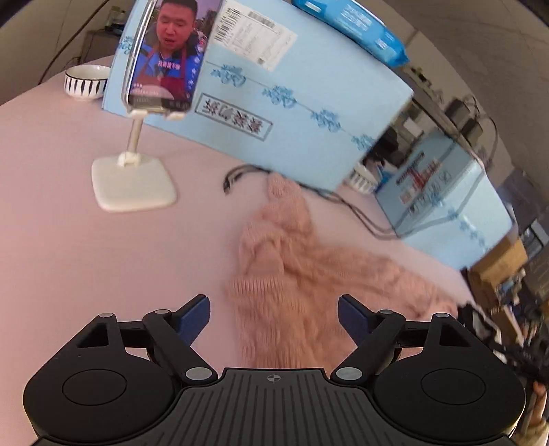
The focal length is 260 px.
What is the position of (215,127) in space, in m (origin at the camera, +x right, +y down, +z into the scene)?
(-0.096, -0.178, 0.382)

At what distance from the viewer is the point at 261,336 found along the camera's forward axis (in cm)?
20.9

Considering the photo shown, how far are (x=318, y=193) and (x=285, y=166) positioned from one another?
9.0 centimetres

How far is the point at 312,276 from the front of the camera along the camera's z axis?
30.3 centimetres

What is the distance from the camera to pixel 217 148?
408 millimetres

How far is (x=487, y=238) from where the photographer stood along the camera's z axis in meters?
0.629

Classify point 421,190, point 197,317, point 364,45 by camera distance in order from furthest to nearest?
point 421,190 → point 364,45 → point 197,317

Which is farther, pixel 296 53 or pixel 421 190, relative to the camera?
pixel 421 190

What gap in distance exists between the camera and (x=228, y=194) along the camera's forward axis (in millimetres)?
343

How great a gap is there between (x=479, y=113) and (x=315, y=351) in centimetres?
70.4

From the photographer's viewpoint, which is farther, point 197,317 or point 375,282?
point 375,282

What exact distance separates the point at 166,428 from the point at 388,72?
0.458 metres

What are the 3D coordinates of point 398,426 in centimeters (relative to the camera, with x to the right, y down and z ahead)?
(2.7, 4.1, 3.9)

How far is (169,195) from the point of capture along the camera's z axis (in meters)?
0.275

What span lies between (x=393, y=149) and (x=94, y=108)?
0.951 m

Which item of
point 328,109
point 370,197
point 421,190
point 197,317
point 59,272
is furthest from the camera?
point 370,197

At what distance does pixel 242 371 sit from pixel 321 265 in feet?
0.925

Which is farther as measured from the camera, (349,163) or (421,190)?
(421,190)

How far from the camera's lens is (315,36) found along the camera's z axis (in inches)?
11.11

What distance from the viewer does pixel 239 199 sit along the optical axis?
34.7 centimetres

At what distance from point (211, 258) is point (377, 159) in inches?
29.90

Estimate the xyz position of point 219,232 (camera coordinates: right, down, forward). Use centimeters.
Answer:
(-6.2, -0.5, 28.6)

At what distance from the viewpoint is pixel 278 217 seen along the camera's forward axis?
333 millimetres
